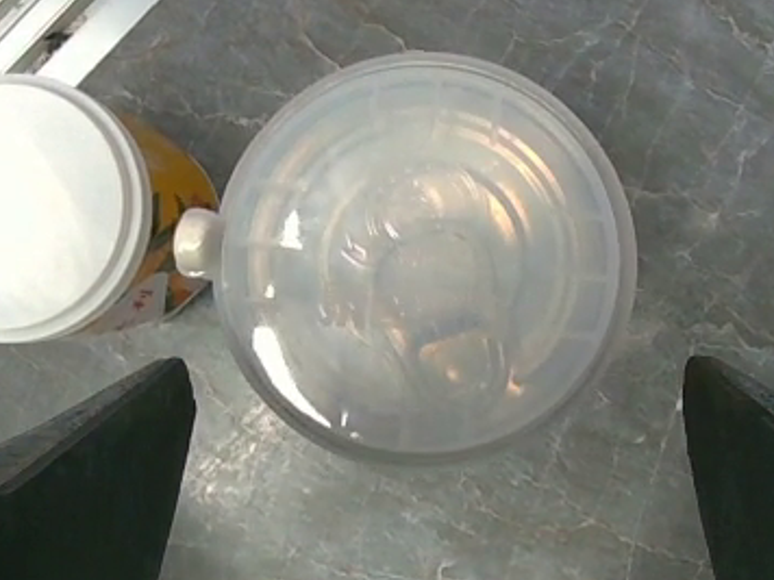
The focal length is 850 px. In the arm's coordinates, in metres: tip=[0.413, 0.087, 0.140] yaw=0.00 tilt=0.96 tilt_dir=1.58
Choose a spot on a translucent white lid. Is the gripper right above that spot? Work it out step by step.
Translucent white lid: pixel (425, 290)
Spot straight below the gripper: (432, 377)
Gap right in the picture ≈ -0.001 m
Gap up in the picture ≈ 0.014 m
Picture right, in the arm's axes = (cos(yaw), sin(yaw)) = (cos(0.00), sin(0.00)) = (1.000, 0.000)
Picture up, in the arm's axes = (-sin(yaw), cos(yaw)) = (0.000, 1.000)
Move = gap right × picture right + gap up × picture up = -0.001 × (1.000, 0.000) + 0.014 × (0.000, 1.000) = (-0.001, 0.014) m
New position = tip + move = (0.413, 0.087) + (-0.001, 0.014) = (0.412, 0.101) m
Distance to move = √((-0.001)² + 0.014²) = 0.014 m
Lined up (within 0.02 m)? 0.014 < 0.02, so yes
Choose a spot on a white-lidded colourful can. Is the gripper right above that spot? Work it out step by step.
White-lidded colourful can: pixel (33, 203)
Spot straight below the gripper: (432, 377)
Gap right in the picture ≈ -0.097 m
Gap up in the picture ≈ 0.039 m
Picture right, in the arm's axes = (cos(yaw), sin(yaw)) = (cos(0.00), sin(0.00)) = (1.000, 0.000)
Picture up, in the arm's axes = (-sin(yaw), cos(yaw)) = (0.000, 1.000)
Move = gap right × picture right + gap up × picture up = -0.097 × (1.000, 0.000) + 0.039 × (0.000, 1.000) = (-0.097, 0.039) m
New position = tip + move = (0.413, 0.087) + (-0.097, 0.039) = (0.316, 0.126) m
Distance to move = √((-0.097)² + 0.039²) = 0.105 m
Lined up (within 0.02 m)? 0.105 ≥ 0.02, so no
